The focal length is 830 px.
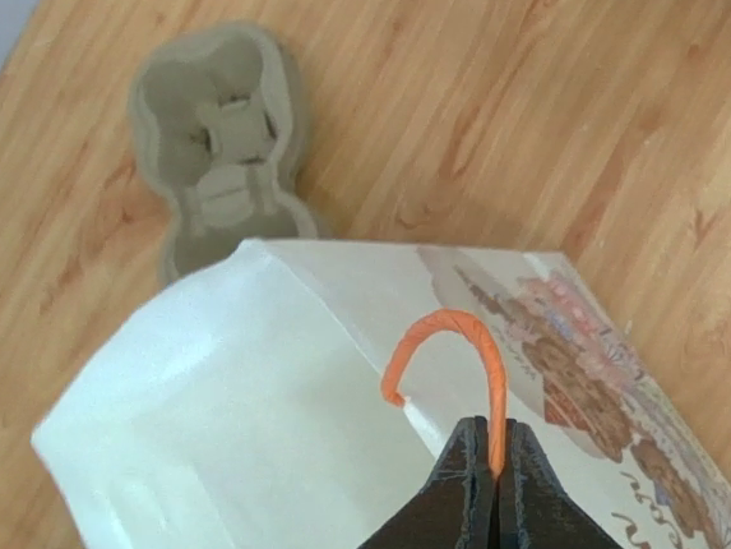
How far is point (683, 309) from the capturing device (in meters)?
0.47

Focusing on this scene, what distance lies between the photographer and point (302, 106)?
52.5 cm

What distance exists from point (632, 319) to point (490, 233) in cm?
10.5

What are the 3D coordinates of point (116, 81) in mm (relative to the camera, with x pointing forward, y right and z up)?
(634, -172, 135)

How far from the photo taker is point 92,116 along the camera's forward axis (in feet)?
2.08

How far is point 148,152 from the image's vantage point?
54.0 centimetres

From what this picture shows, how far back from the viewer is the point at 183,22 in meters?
0.62

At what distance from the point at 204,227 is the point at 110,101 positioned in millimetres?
166

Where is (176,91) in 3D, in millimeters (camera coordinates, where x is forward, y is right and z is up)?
(560, -116, 115)

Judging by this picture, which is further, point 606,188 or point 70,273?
point 70,273

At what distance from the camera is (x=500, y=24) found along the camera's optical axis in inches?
21.44

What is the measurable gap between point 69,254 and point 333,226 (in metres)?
0.20

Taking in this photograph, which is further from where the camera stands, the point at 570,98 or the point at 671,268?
the point at 570,98

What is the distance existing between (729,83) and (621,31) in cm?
7.6

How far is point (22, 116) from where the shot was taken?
2.148ft

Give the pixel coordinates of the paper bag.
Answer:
(248, 427)

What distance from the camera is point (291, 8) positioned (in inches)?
23.53

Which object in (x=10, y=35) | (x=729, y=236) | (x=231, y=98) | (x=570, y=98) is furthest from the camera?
(x=10, y=35)
